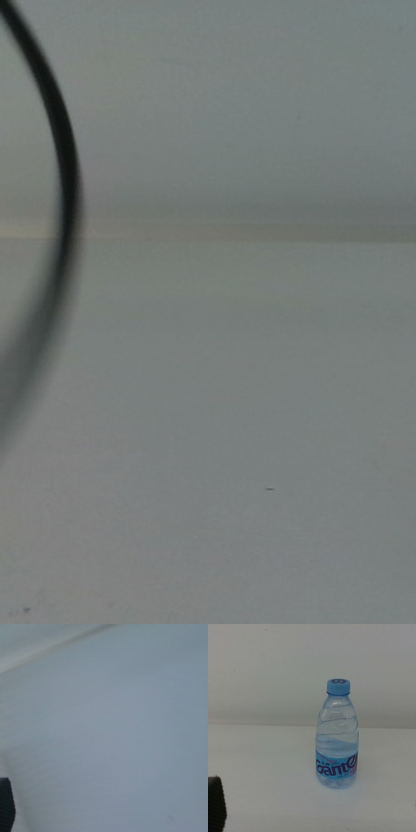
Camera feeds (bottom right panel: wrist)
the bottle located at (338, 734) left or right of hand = Right
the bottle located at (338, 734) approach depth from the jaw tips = 8.9 inches
